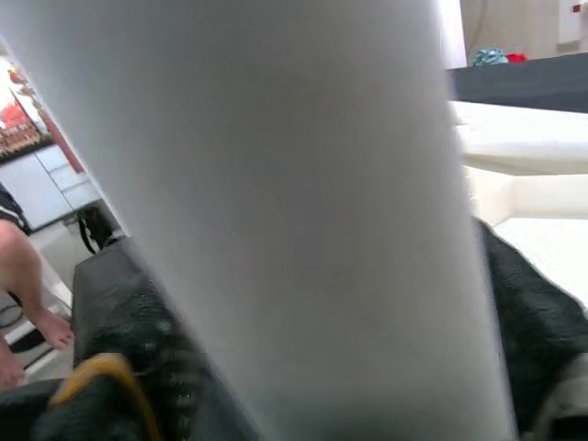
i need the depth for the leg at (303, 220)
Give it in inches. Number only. 1.8
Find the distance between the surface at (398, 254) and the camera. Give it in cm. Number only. 4.8
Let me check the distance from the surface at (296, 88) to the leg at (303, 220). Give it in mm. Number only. 15
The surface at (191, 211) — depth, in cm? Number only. 4.8
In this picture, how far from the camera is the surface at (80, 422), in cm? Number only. 5.5
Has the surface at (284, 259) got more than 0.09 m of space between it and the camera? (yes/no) no
